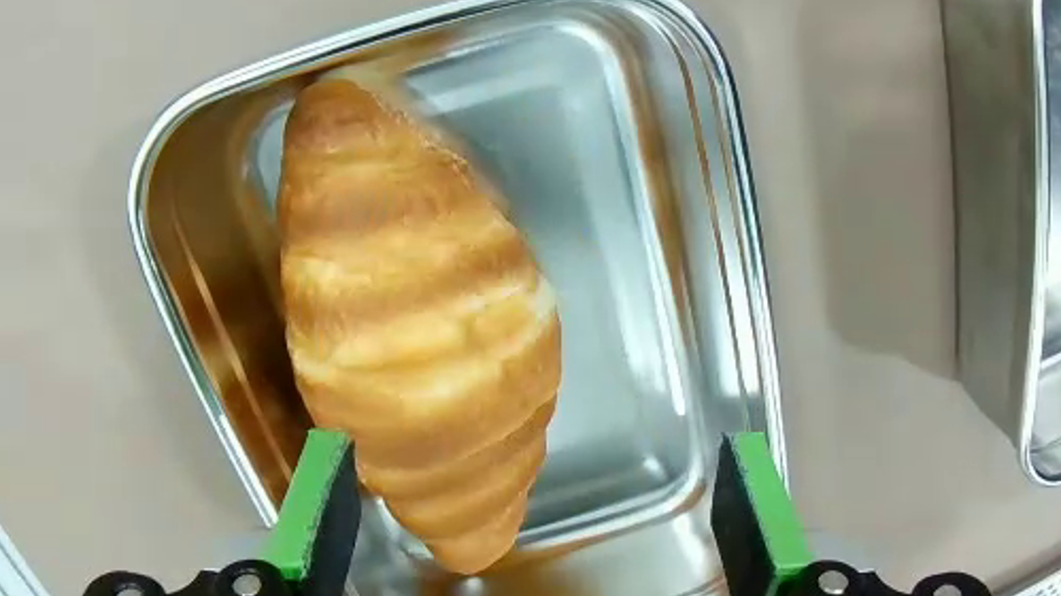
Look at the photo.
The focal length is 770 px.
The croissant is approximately 6.7 cm in width.
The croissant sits 17.3 cm from the camera.
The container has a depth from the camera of 21.7 cm.
